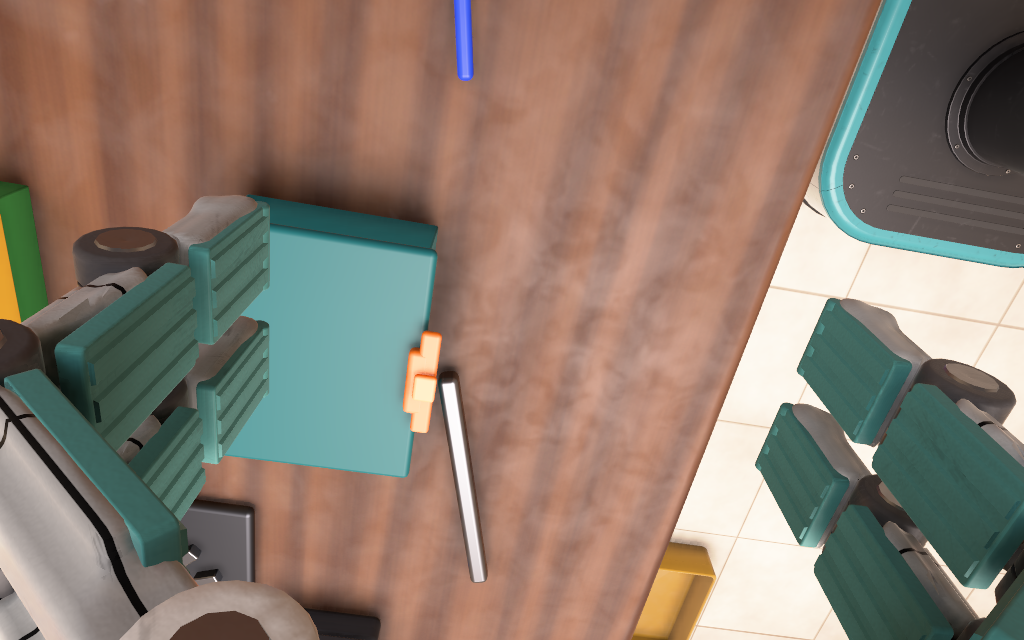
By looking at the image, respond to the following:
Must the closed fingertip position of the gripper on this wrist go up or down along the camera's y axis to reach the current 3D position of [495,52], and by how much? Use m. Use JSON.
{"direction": "up", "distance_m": 0.170}

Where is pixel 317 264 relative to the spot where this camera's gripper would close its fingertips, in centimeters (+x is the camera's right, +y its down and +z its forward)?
(-12.6, -4.0, 25.3)

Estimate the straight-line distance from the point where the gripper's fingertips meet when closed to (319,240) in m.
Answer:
0.280

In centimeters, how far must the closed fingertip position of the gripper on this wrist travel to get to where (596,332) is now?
34.2

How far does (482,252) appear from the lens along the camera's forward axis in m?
0.457

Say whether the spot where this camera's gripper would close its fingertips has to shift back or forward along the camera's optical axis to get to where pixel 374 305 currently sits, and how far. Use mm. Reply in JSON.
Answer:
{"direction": "forward", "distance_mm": 267}

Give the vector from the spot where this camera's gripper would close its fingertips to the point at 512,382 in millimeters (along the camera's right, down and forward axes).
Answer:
(-5, 43, 358)

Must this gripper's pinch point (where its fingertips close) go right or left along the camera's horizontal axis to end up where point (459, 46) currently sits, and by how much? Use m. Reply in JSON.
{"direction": "left", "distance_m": 0.037}

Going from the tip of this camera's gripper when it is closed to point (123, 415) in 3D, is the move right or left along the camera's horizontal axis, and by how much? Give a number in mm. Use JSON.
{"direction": "left", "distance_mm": 59}

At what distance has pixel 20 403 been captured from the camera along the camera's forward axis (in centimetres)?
6.9

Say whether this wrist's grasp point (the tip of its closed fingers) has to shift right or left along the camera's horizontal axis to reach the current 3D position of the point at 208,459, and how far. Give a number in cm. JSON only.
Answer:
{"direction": "left", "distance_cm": 6.6}

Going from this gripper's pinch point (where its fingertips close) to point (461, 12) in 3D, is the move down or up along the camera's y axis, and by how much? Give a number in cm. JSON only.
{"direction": "up", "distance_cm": 18.5}

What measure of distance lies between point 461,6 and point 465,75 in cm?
3.8

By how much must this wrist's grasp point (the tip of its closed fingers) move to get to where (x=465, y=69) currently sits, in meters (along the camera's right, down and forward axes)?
(-0.034, -0.157, 0.244)

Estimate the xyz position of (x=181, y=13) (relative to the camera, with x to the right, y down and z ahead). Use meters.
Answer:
(-0.198, -0.183, 0.388)

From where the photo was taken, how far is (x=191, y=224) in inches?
4.55

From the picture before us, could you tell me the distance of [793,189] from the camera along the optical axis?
43.5cm

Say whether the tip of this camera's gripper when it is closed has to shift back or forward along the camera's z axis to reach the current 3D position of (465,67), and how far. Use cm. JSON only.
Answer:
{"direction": "forward", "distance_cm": 24.3}
